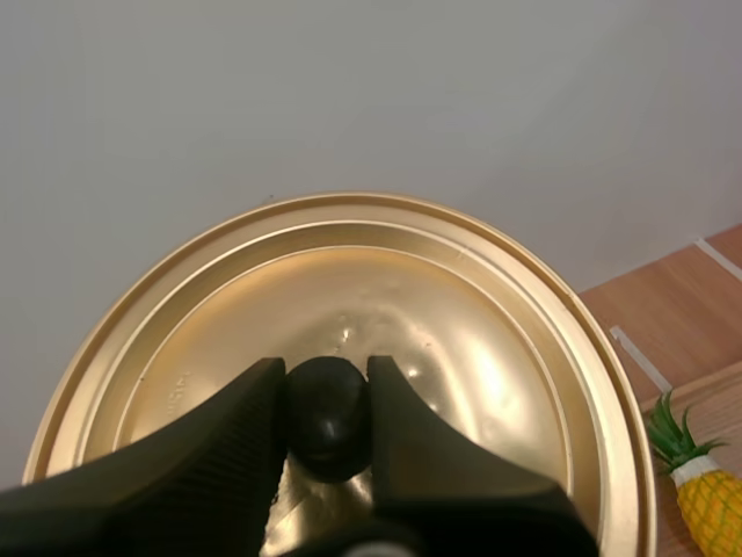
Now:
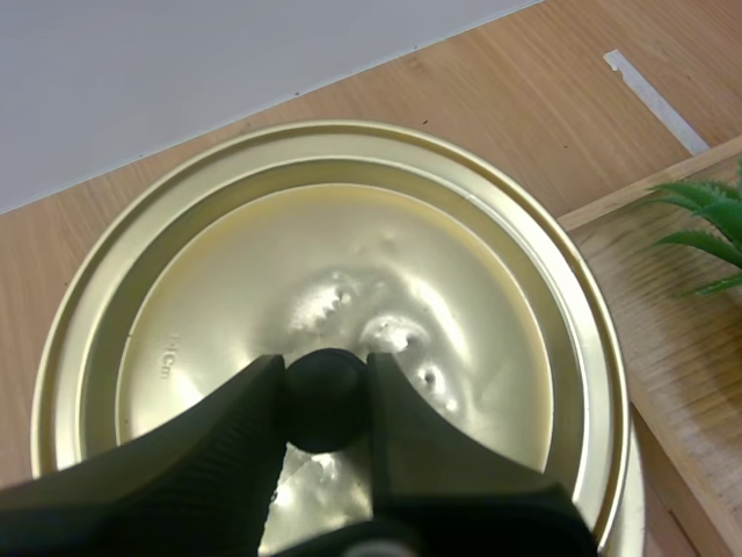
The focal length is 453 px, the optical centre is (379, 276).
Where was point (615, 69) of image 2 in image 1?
[615, 338]
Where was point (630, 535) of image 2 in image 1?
out of view
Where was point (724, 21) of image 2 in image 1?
[682, 309]
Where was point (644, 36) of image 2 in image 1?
[634, 318]
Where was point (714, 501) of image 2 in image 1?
out of view
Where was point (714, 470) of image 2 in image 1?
out of view
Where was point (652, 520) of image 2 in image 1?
out of view
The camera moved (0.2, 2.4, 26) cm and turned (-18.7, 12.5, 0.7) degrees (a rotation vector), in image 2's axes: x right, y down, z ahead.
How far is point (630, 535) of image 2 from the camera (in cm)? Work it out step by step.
Same point in image 1: out of view, so can't triangulate
Estimated depth ≈ 12.2 cm
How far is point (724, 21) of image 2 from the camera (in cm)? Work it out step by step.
Same point in image 1: (682, 309)
Lens distortion: small
With the camera's turn undone = (682, 309) rotated by (18.7, -12.5, -0.7) degrees = (561, 160)
Disparity in x = 561 - 724 = -163 px
Pixels from centre = 561 - 379 = 182 px
Depth = (focal length * move right - pixels from centre * move ahead) / disparity = (453 * 0.2 - 182 * 26) / (-163) = (90.6 - 4732) / (-163) = -4641.4 / (-163) = 28.5 cm
